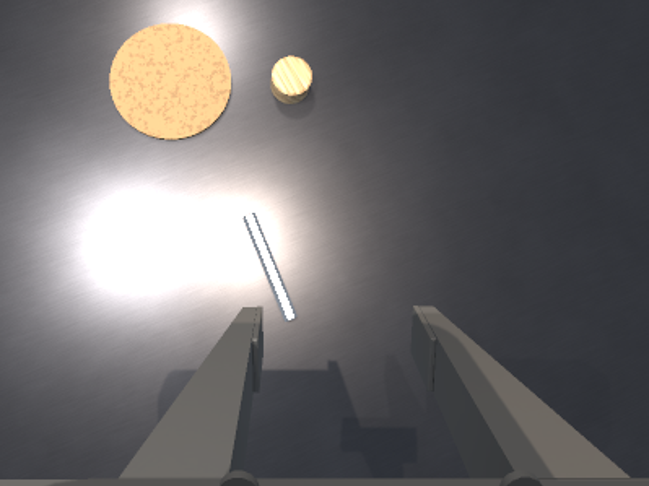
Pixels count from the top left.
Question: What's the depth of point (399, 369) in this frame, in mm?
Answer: 403 mm

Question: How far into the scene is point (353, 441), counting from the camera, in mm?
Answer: 394 mm

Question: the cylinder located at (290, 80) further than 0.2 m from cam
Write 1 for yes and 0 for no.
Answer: 1

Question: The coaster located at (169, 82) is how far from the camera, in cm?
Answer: 39.1 cm

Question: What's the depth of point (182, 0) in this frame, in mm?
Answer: 402 mm

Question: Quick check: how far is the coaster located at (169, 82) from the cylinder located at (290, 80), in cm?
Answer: 8.8 cm

